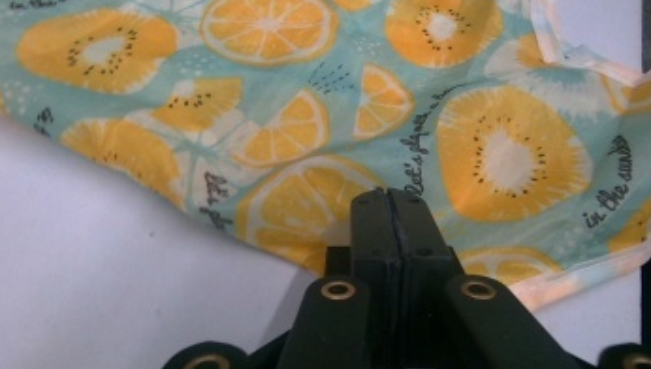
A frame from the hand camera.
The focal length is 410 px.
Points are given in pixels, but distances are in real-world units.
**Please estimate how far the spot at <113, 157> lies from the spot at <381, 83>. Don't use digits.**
Nine centimetres.

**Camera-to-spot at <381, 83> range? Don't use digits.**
Fourteen centimetres.

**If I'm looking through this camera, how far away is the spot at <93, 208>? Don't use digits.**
Twelve centimetres.

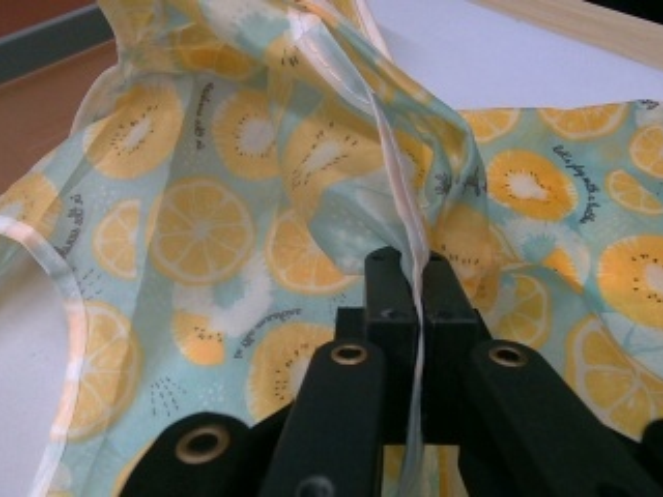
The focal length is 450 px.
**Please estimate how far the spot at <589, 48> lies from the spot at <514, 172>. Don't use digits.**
Fifteen centimetres.

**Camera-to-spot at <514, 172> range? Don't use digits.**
Twenty-two centimetres.

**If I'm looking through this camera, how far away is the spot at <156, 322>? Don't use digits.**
Twenty centimetres.

